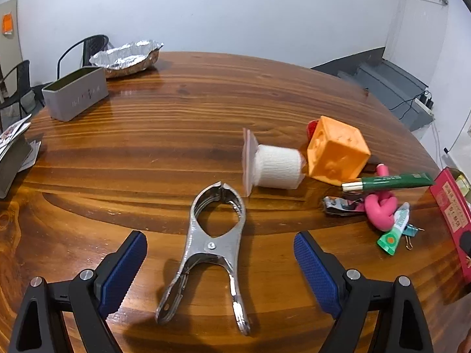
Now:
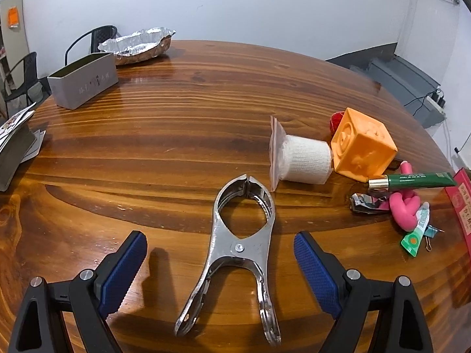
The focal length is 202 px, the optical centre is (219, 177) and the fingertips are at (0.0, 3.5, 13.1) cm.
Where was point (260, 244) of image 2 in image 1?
[230, 243]
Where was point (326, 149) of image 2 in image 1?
[296, 157]
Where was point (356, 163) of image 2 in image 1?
[329, 168]
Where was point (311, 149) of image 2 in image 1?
[281, 157]
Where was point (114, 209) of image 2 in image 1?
[105, 214]
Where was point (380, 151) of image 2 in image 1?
[353, 156]
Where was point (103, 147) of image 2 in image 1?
[95, 158]
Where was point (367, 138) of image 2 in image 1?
[338, 144]
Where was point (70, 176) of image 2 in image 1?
[65, 185]
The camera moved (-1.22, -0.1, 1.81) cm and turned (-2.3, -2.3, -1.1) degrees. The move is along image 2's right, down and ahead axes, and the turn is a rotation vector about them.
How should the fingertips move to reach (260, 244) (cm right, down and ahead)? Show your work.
Same point in image 1: (230, 243)
Lens distortion: too large to triangulate
Estimated depth ≈ 11.1 cm
Right of the camera ≈ 2.4 cm
Down from the camera ≈ 3.9 cm
Offset = (right, down, depth) - fingertips = (2.4, 3.9, 11.1) - (0.0, 3.5, 13.1) = (2.4, 0.4, -2.0) cm
Between the fingers? maybe
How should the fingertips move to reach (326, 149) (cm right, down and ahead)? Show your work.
Same point in image 1: (296, 157)
Lens distortion: too large to triangulate
Estimated depth ≈ 14.8 cm
Right of the camera ≈ 8.7 cm
Down from the camera ≈ -2.3 cm
Offset = (right, down, depth) - fingertips = (8.7, -2.3, 14.8) - (0.0, 3.5, 13.1) = (8.7, -5.8, 1.7) cm
Between the fingers? no
